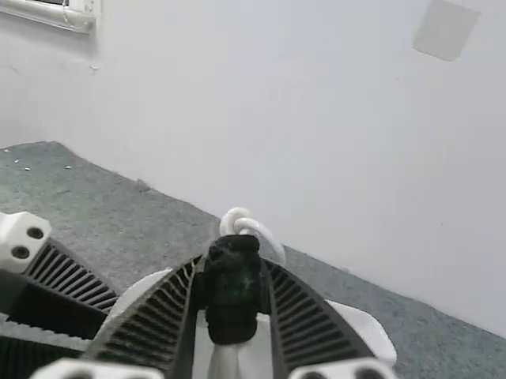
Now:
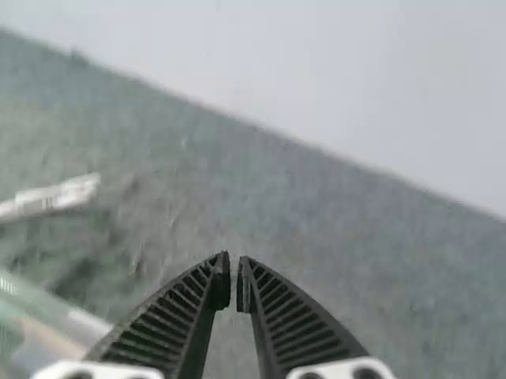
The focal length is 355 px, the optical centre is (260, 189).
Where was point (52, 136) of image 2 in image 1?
[117, 249]
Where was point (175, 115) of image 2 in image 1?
[217, 231]
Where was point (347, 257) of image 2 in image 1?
out of view
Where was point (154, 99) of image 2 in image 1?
[200, 217]
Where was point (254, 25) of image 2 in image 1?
[285, 159]
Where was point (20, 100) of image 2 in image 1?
[94, 218]
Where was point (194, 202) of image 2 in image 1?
hidden
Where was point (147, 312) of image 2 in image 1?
on the gripper
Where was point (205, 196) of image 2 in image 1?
hidden
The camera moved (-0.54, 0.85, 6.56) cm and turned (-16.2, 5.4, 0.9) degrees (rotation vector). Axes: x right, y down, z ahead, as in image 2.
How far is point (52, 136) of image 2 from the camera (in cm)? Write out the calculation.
Same point in image 1: (117, 249)
Lens distortion: small
Corrected for the turn = (117, 249) rotated by (16.2, -5.4, -0.9) degrees = (78, 151)
Disparity in x = 78 - 52 = 26 px
Pixels from centre = 78 - 260 = -182 px
Depth = (focal length * move right - pixels from centre * move ahead) / disparity = (355 * (-0.54) - (-182) * 6.56) / 26 = (-191.7 - (-1193.92)) / 26 = 1002.22 / 26 = 38.5 cm
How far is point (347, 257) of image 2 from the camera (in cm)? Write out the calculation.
Same point in image 1: out of view, so can't triangulate
Depth by eye ~ 35.6 cm
